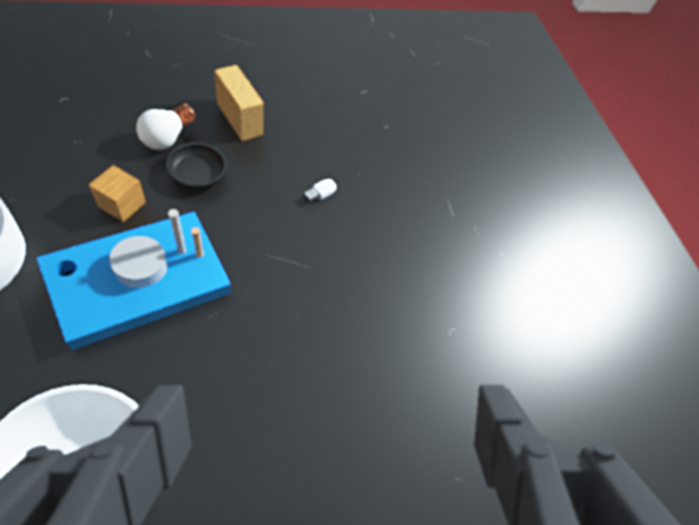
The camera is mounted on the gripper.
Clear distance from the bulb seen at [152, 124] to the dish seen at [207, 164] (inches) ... 0.3 in
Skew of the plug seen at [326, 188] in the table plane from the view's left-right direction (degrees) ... 41°
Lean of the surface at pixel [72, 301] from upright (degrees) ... 90°
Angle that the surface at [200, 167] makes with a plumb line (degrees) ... 90°
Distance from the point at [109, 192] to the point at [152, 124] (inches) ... 3.2 in
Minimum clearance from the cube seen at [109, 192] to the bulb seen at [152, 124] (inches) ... 1.8 in
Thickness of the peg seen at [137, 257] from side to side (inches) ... 1.6 in
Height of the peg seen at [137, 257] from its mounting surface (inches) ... 0.5 in
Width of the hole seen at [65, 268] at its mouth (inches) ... 0.6 in
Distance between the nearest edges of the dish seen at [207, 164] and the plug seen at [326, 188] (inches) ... 3.0 in
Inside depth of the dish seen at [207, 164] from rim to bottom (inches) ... 0.4 in
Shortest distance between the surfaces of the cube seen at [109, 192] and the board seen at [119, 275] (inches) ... 0.9 in
